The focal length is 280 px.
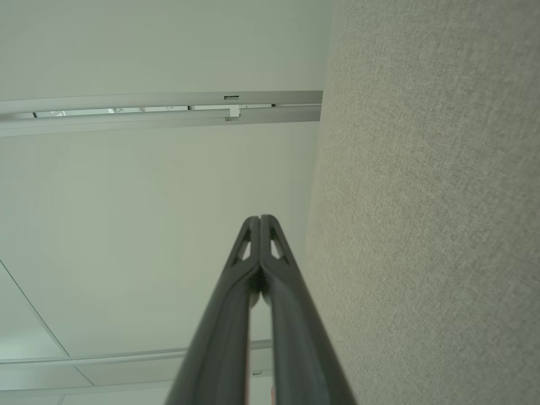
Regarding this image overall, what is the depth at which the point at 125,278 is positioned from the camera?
0.914m

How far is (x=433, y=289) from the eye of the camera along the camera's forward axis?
0.184 meters

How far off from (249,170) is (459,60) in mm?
623

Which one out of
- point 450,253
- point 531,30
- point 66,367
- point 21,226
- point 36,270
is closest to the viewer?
point 531,30

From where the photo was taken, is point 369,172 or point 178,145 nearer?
point 369,172

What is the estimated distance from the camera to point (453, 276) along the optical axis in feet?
0.553

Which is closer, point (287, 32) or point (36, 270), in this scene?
point (287, 32)

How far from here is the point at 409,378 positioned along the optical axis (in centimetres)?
21.1

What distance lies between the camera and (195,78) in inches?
24.76

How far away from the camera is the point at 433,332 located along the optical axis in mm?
185

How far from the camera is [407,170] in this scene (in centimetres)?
20.7

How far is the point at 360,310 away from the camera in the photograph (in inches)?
11.20

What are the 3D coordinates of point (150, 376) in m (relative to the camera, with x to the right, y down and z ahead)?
(-0.528, 0.772, 1.180)

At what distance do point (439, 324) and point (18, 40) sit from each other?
85.7 cm

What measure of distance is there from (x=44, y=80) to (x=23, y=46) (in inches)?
2.98

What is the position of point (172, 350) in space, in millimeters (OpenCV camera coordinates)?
(-409, 624, 1133)

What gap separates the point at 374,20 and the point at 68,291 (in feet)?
3.749

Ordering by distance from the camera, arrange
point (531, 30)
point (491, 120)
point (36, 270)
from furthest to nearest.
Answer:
point (36, 270)
point (491, 120)
point (531, 30)

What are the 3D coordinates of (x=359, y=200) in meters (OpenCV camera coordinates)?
(0.089, -0.002, 0.285)

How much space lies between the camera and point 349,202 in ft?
1.011

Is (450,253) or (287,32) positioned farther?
(287,32)

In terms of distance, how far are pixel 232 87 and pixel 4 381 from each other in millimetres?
1606

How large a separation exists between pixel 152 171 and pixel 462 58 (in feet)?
2.340
